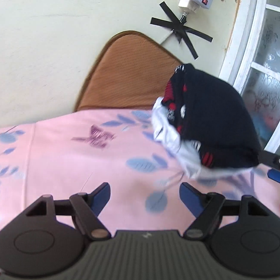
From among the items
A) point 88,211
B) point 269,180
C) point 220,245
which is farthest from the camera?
point 269,180

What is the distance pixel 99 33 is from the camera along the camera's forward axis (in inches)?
8.67

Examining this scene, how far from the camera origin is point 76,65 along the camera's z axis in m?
0.234

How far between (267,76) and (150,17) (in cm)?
39.9

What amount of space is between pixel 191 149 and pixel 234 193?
106 mm

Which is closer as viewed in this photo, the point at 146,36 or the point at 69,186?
the point at 69,186

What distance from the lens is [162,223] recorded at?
164 millimetres

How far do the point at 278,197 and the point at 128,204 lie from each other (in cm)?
30.3

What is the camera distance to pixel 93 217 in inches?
2.71

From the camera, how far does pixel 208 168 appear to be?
0.235 metres

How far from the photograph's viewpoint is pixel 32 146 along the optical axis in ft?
0.746

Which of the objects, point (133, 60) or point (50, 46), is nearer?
point (50, 46)

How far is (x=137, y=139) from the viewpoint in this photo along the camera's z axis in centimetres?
28.2

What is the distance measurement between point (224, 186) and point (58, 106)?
31.8 cm

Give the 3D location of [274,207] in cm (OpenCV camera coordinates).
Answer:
(25.0, 12.3, 19.6)

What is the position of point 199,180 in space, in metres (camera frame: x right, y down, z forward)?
(0.092, 0.063, 0.231)

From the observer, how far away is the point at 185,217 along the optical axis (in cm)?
17.2
